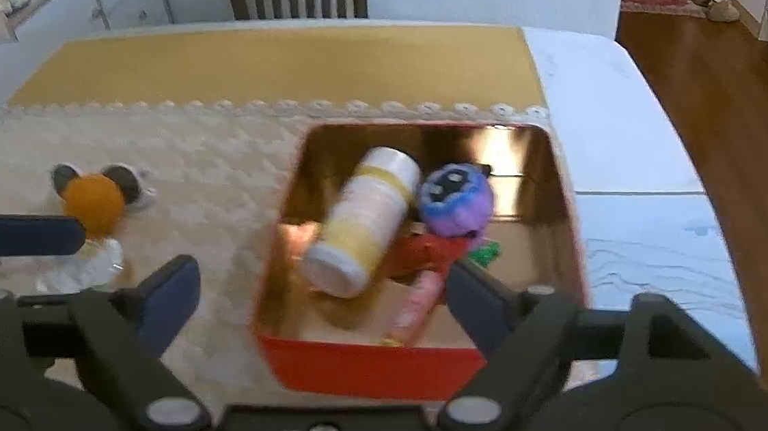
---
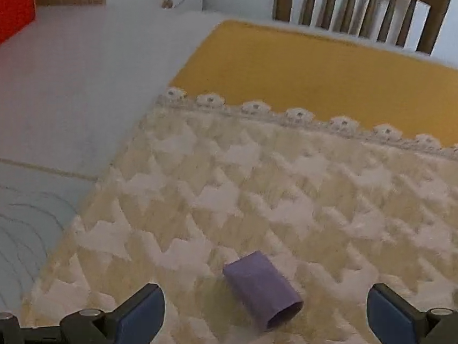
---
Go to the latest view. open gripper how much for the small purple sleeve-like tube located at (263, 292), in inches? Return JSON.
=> {"estimate_in": 0.9}
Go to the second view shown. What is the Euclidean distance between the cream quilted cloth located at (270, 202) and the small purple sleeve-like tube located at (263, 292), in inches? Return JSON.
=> {"estimate_in": 2.8}
